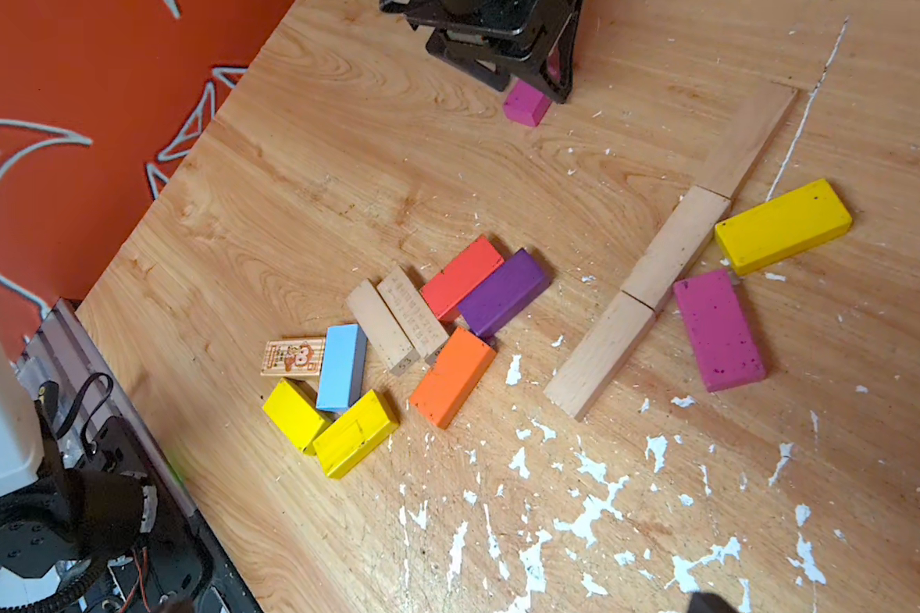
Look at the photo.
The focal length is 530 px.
Q1. Determine if the red block seen at (476, 264) sits right or left of the purple block seen at (731, 365) in the picture.
A1. Left

Q2. Assuming the purple block seen at (731, 365) stays put, should the red block seen at (476, 264) be carried down or up in the picture to reach it?
A2. Down

